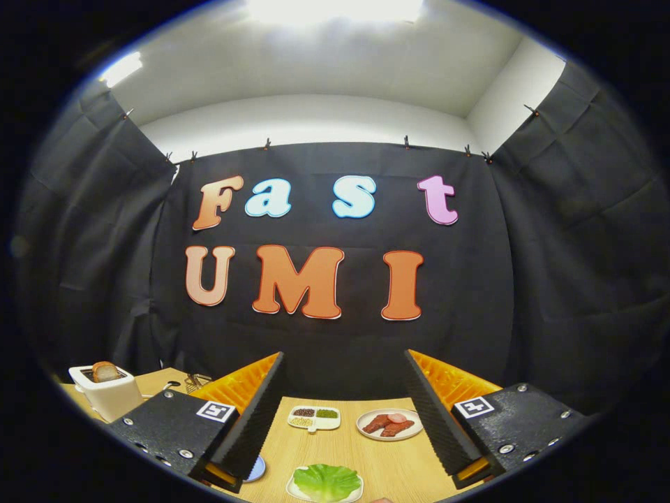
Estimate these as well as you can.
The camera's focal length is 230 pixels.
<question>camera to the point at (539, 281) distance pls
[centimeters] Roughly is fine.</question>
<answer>63 centimeters, roughly.</answer>
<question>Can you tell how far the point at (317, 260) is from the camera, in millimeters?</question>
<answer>The depth is 919 millimeters.</answer>
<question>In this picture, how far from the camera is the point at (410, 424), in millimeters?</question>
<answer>Roughly 433 millimeters from the viewpoint.</answer>
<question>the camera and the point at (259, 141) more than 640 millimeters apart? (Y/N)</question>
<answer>Y.</answer>
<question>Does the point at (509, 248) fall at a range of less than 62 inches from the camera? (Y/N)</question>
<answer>Y.</answer>
